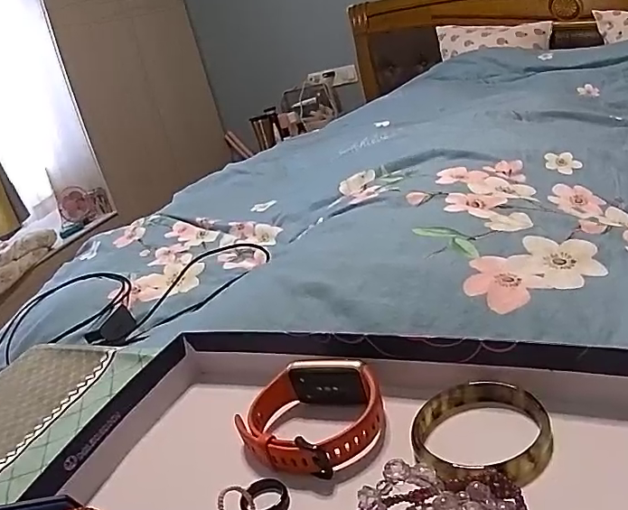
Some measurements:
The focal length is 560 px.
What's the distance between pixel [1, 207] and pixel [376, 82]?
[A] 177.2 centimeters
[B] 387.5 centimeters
A
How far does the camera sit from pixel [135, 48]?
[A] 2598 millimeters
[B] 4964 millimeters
A
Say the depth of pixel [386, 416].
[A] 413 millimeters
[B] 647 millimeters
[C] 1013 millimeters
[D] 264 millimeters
D
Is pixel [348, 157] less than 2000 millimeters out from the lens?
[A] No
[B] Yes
B
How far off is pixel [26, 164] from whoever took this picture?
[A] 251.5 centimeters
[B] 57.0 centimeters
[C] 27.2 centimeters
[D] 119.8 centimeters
A
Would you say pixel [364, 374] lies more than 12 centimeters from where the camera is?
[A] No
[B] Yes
B
